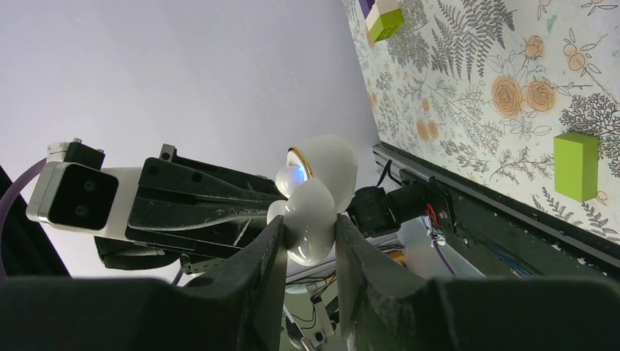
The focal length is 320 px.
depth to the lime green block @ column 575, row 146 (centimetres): 23.1
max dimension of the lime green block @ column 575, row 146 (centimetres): 5.2
